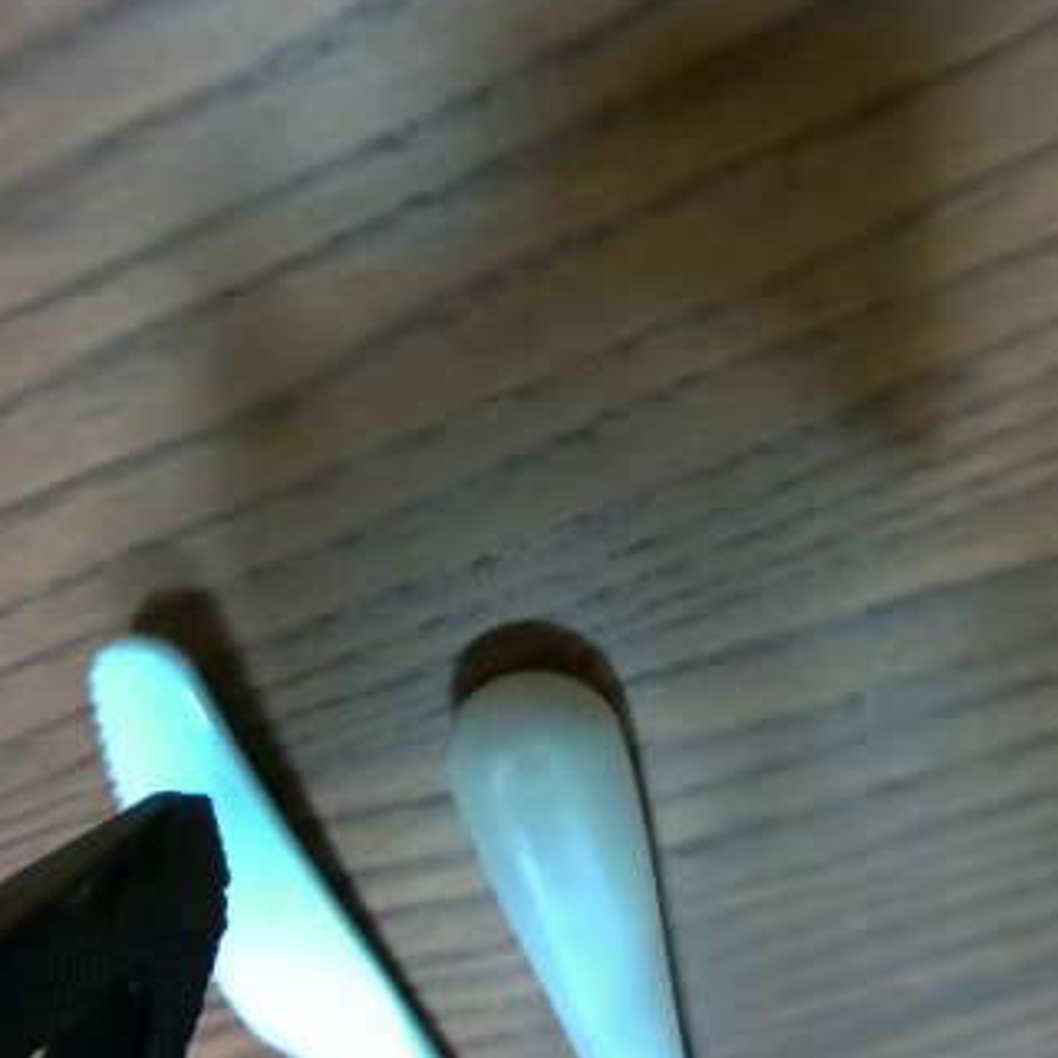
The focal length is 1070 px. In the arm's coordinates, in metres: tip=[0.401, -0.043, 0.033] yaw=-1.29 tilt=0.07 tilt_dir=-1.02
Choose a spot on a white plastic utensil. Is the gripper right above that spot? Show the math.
White plastic utensil: at (542, 769)
Going straight down, the gripper lands at: (624, 618)
Offset right in the picture ≈ -0.011 m
Offset up in the picture ≈ -0.016 m
Picture right, in the arm's axes = (cos(yaw), sin(yaw)) = (cos(-1.29), sin(-1.29)) = (0.277, -0.961)
Picture up, in the arm's axes = (-sin(yaw), cos(yaw)) = (0.961, 0.277)
Move = offset right × picture right + offset up × picture up = -0.011 × (0.277, -0.961) + (-0.016) × (0.961, 0.277) = (-0.018, 0.006) m
New position = tip + move = (0.401, -0.043) + (-0.018, 0.006) = (0.383, -0.037) m
Distance to move = √((-0.018)² + 0.006²) = 0.019 m
Lined up (within 0.02 m)? 0.019 < 0.02, so yes
